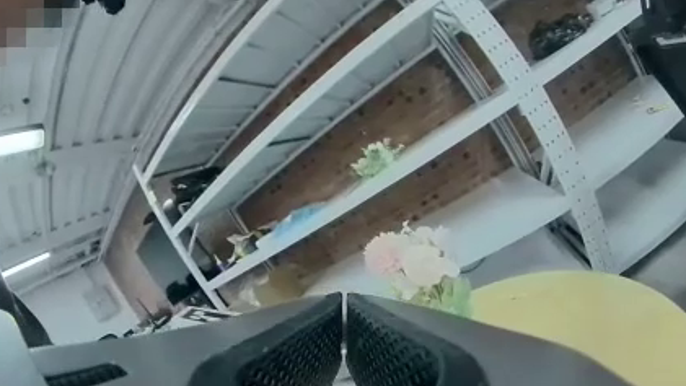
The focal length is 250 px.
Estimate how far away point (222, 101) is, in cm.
127.5
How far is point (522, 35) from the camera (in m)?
1.086
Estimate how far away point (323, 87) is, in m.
0.866
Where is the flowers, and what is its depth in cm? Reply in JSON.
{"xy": [414, 258], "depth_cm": 24.0}
